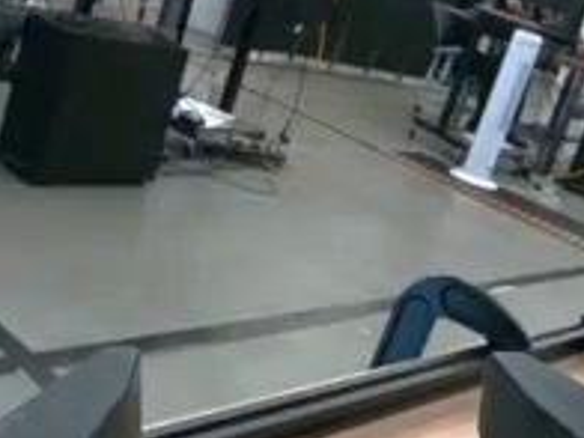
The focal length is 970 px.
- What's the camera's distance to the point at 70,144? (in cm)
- Estimated at 319.5 cm.
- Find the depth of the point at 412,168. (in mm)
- It's roughly 5015 mm from the lens.
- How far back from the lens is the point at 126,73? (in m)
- Around 3.238 m.
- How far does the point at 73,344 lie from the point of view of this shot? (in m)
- Depth: 2.260 m.
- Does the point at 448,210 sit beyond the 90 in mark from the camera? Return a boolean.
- true
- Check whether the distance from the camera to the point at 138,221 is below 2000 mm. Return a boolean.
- false
